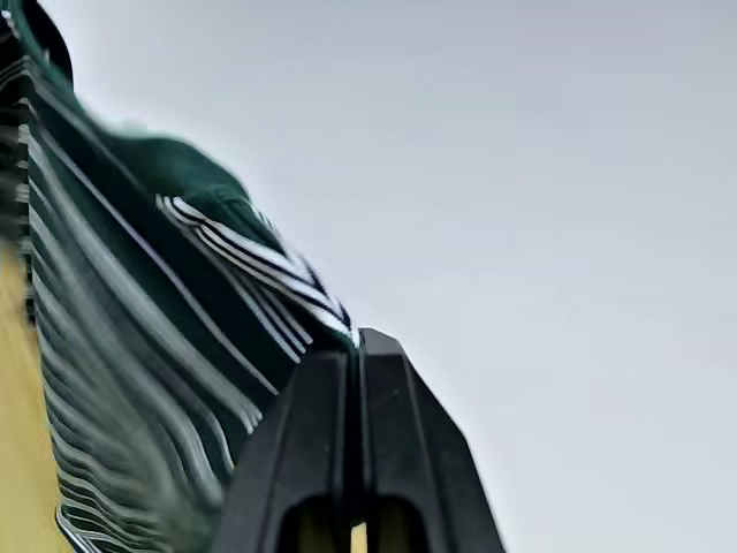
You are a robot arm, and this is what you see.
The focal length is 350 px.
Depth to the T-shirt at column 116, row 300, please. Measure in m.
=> approx. 0.136 m
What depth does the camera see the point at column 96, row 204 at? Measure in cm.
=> approx. 12.6 cm
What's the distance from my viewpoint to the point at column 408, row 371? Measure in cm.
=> approx. 6.9 cm
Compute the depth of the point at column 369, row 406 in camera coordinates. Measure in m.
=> approx. 0.064 m
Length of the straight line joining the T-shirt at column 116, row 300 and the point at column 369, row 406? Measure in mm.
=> approx. 123 mm
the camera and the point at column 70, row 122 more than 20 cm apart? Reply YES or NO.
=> NO
